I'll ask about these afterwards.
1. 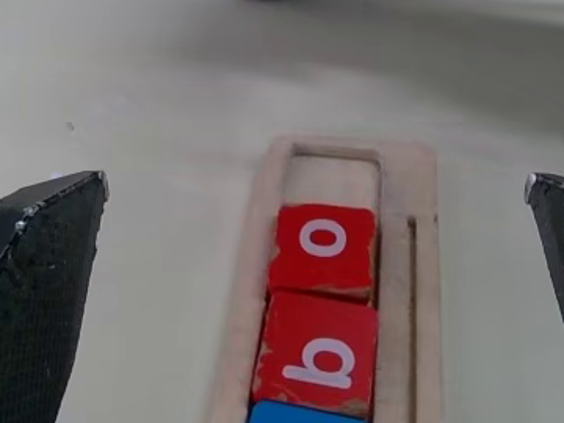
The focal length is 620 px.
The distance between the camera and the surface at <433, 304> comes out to 18.7 centimeters.
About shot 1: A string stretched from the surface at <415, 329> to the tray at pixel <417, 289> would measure 1.3 centimeters.
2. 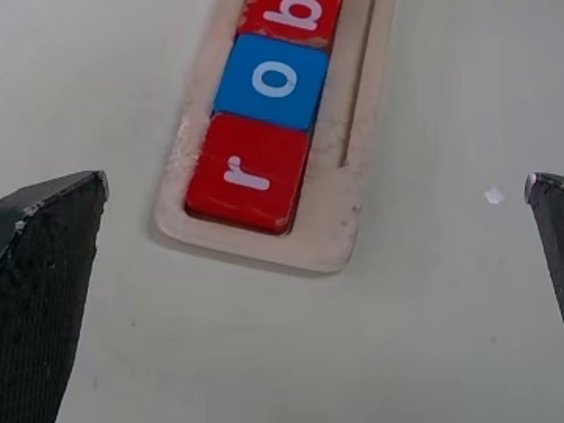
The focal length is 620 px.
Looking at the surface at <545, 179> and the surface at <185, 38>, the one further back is the surface at <185, 38>.
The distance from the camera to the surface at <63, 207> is 8.3 centimeters.
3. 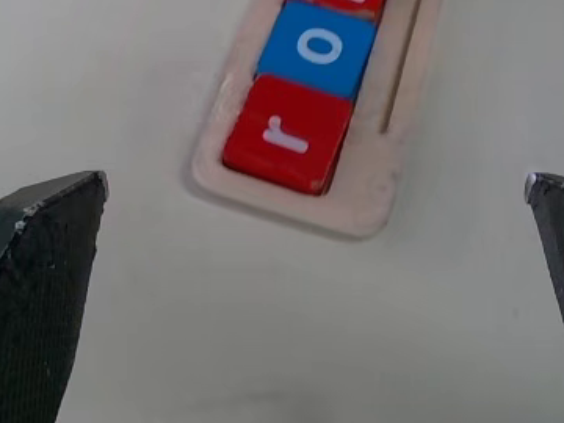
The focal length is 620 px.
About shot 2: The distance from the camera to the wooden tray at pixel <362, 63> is 20.5 centimeters.
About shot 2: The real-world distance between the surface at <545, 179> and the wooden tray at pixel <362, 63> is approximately 11.5 centimeters.
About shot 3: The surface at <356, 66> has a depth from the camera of 19.4 centimeters.
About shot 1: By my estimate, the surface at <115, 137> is 22.9 centimeters from the camera.
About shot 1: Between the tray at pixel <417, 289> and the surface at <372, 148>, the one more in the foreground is the tray at pixel <417, 289>.
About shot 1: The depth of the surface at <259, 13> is 27.0 centimeters.
